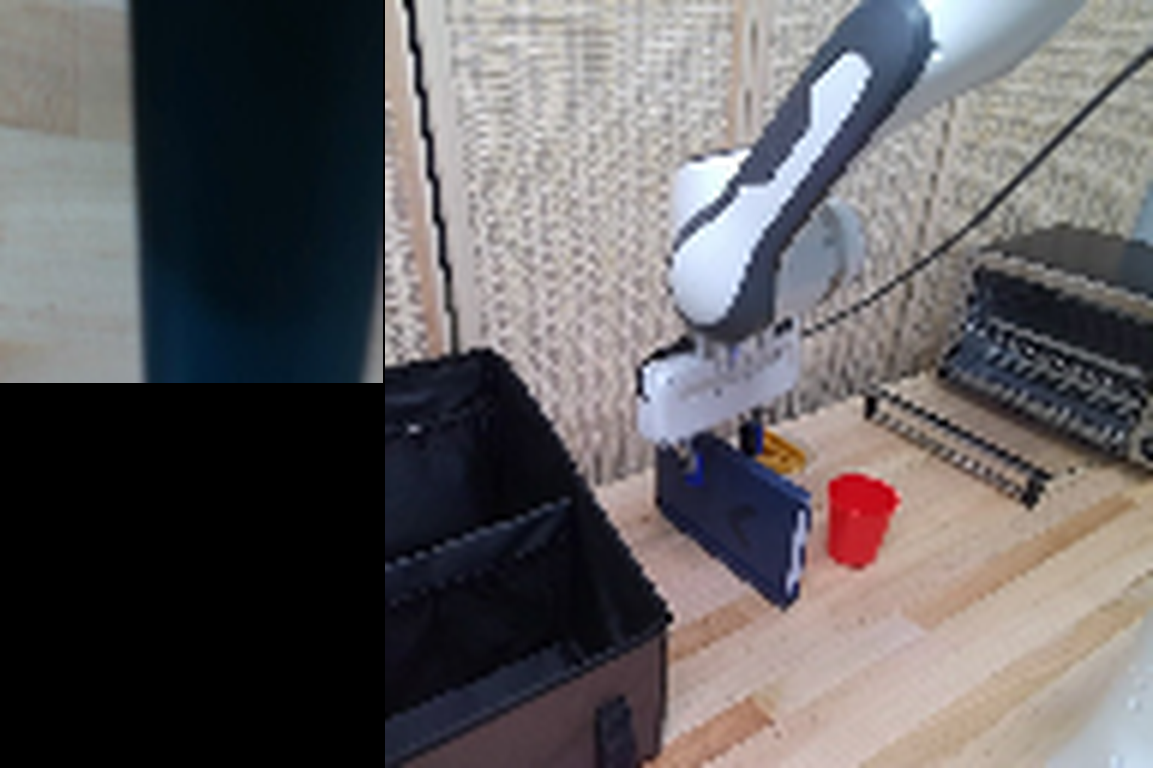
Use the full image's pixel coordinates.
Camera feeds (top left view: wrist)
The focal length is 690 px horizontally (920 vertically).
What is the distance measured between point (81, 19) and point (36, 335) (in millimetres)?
104

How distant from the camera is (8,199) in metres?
0.251

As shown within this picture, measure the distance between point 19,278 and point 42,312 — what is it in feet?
0.047

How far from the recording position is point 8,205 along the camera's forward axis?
9.92 inches

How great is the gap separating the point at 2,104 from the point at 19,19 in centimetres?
2.4

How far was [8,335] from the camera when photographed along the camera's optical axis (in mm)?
279

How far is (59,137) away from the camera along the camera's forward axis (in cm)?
23.9

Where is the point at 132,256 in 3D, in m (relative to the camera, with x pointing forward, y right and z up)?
(0.259, -0.022, -0.018)

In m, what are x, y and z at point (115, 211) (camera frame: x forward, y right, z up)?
(0.251, -0.027, -0.005)

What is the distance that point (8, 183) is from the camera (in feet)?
0.813

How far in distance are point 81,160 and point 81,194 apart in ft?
0.035

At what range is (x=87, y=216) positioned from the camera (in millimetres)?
252

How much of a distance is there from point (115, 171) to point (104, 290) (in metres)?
0.041

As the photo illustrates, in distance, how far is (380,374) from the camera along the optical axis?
0.274 metres

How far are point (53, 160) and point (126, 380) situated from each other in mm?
82

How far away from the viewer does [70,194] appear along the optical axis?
0.816 feet

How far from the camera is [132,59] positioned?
0.224m

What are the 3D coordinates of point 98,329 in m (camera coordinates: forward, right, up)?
(0.275, -0.036, -0.040)
